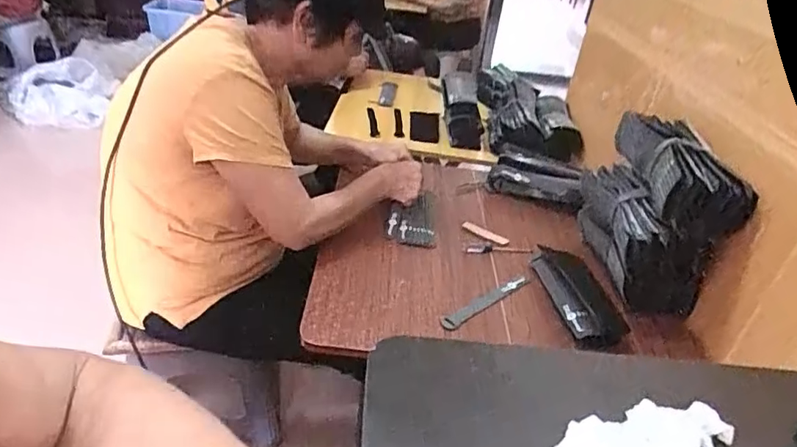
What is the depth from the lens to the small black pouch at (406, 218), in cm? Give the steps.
Edges: (422, 193), (422, 247)
Physical size parallel to the image plane ≈ 9.4 cm
Size in the image = 247 - 193 = 54 px
Focal length ≈ 540 px
Distance from the camera = focal length · physical size / size in the image = 540 · 9.4 / 54 = 94.0 cm
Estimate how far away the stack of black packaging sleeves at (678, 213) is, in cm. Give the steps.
Edges: (708, 145), (616, 290)
Physical size parallel to the image plane ≈ 26.1 cm
Size in the image = √((708 - 616)² + (290 - 145)²) = 172 px
Distance from the camera = focal length · physical size / size in the image = 540 · 26.1 / 172 = 81.9 cm
